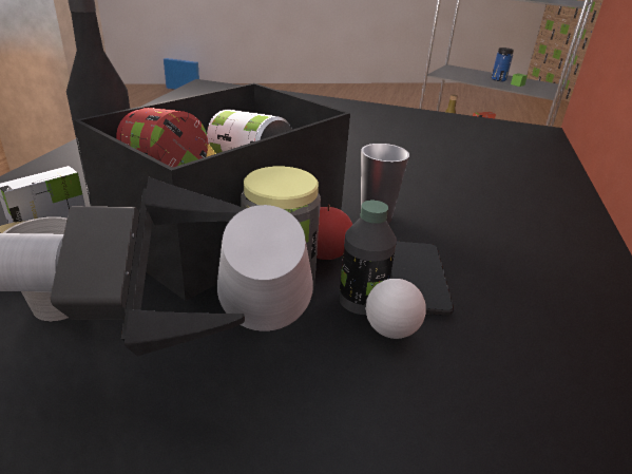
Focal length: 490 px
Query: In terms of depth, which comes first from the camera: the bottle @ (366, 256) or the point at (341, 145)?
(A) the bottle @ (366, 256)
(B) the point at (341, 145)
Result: A
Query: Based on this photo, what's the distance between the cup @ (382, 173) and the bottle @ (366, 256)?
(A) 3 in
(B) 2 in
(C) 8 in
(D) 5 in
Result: C
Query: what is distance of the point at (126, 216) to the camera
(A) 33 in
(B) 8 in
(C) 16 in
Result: C
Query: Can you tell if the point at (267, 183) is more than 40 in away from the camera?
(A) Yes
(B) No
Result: B
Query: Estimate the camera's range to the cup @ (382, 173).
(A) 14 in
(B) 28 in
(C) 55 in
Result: B
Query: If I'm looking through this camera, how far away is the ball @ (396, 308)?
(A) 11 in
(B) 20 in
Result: B
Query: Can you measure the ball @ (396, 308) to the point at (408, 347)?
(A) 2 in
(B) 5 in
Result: A
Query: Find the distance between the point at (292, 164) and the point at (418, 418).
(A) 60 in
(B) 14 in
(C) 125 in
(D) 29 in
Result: B
